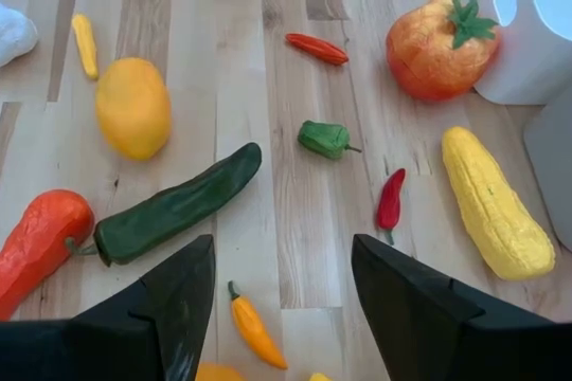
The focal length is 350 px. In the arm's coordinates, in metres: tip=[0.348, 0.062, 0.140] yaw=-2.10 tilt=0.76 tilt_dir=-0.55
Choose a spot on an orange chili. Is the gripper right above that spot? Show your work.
Orange chili: at (255, 327)
Where the gripper would land: (263, 299)
Gap right in the image ≈ -0.006 m
Gap up in the image ≈ -0.019 m
Image right, in the arm's axes = (cos(yaw), sin(yaw)) = (cos(-2.10), sin(-2.10)) = (-0.505, -0.863)
Image up, in the arm's axes = (-sin(yaw), cos(yaw)) = (0.863, -0.505)
Move = gap right × image right + gap up × image up = -0.006 × (-0.505, -0.863) + (-0.019) × (0.863, -0.505) = (-0.013, 0.015) m
Goal = tip + move = (0.348, 0.062) + (-0.013, 0.015) = (0.335, 0.077) m
Distance to move = √((-0.013)² + 0.015²) = 0.01985 m
Lined up (within 0.02 m)? 0.01985 < 0.02, so yes
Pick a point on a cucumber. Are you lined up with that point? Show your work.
Cucumber: at (176, 204)
Where the gripper would land: (263, 299)
Gap right in the image ≈ -0.060 m
Gap up in the image ≈ 0.057 m
Image right, in the arm's axes = (cos(yaw), sin(yaw)) = (cos(-2.10), sin(-2.10)) = (-0.505, -0.863)
Image up, in the arm's axes = (-sin(yaw), cos(yaw)) = (0.863, -0.505)
Move = gap right × image right + gap up × image up = -0.060 × (-0.505, -0.863) + 0.057 × (0.863, -0.505) = (0.079, 0.023) m
Goal = tip + move = (0.348, 0.062) + (0.079, 0.023) = (0.427, 0.085) m
Distance to move = √(0.079² + 0.023²) = 0.082 m
Lined up (within 0.02 m)? 0.082 ≥ 0.02, so no
